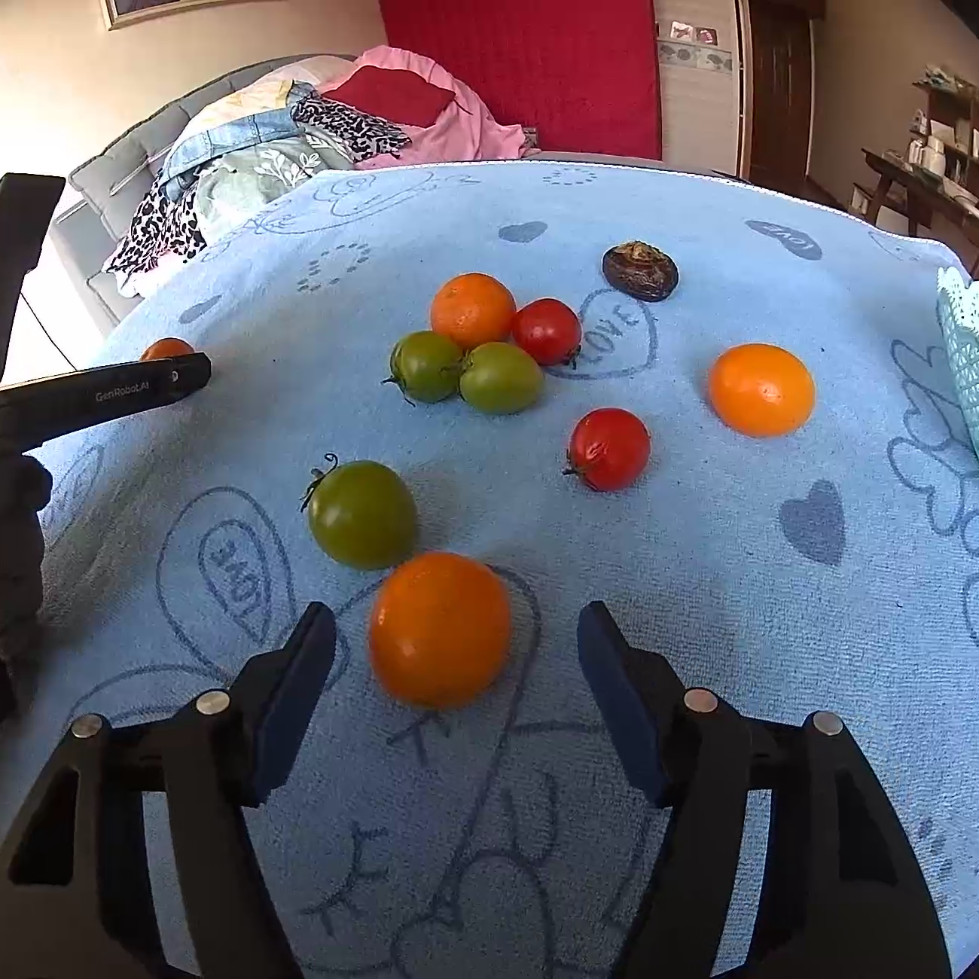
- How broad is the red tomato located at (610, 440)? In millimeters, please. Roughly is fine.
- Roughly 26 millimeters.
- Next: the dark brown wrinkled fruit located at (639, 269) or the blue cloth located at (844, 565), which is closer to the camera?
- The blue cloth.
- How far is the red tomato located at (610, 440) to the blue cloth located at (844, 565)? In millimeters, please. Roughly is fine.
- Roughly 99 millimeters.
